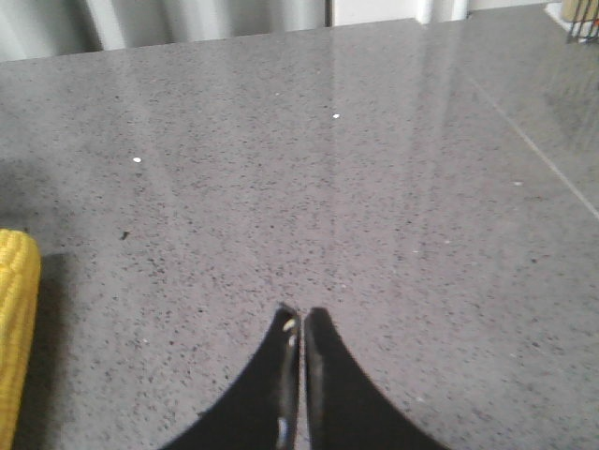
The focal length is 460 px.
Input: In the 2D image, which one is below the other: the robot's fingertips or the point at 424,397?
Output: In the 2D image, the point at 424,397 is below the robot's fingertips.
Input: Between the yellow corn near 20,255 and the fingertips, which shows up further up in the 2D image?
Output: In the 2D image, the yellow corn near 20,255 appears further up.
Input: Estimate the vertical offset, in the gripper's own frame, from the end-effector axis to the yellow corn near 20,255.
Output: Move 0.051 metres down.
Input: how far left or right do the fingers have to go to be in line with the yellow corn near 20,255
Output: For the yellow corn near 20,255: 0.171 metres left.
